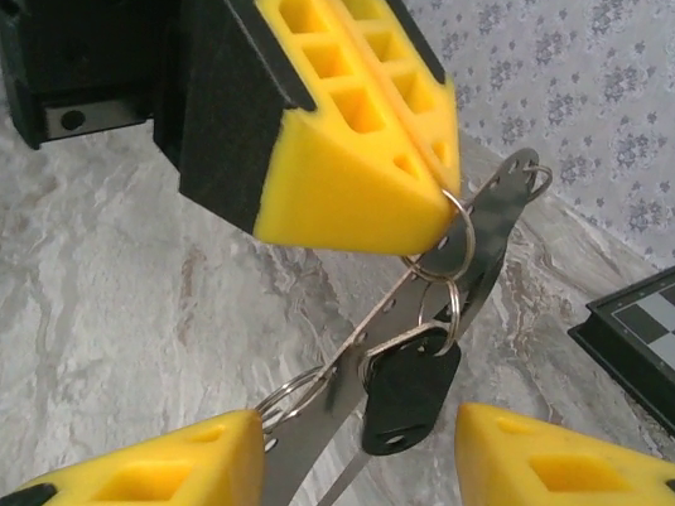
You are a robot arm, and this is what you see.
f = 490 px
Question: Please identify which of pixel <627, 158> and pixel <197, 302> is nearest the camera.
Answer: pixel <197, 302>

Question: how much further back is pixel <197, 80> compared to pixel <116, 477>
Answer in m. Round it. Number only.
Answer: 0.04

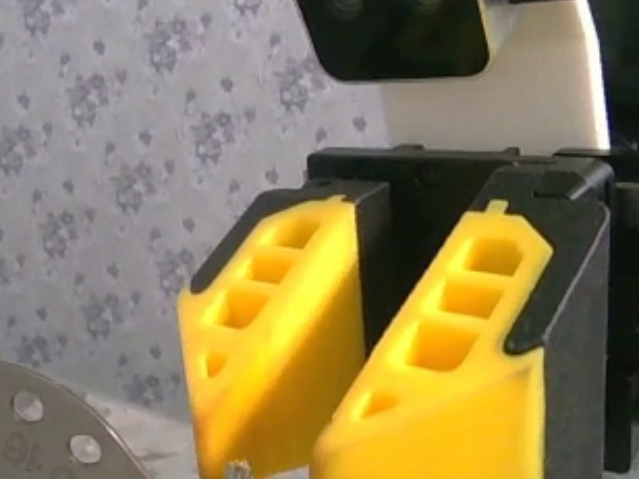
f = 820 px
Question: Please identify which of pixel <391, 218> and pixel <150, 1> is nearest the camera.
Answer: pixel <391, 218>

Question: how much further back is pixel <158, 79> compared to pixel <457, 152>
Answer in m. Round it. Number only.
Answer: 0.50

